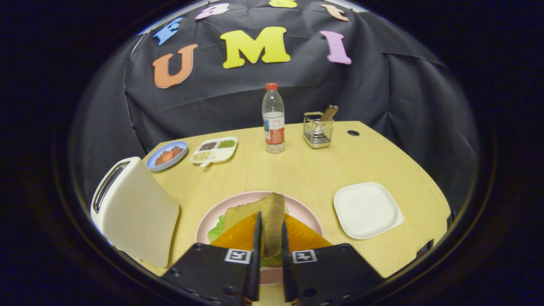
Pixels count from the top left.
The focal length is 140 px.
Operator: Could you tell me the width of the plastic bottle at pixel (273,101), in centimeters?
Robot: About 5.8 cm, judging by the image.
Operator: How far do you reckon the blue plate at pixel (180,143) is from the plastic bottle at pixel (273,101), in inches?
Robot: That's roughly 18.3 in.
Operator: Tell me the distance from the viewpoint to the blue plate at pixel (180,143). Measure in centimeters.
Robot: Roughly 50.3 cm.
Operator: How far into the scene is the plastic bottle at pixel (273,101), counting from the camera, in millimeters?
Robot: The depth is 333 mm.
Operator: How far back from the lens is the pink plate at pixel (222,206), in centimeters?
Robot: 22.8 cm or so.
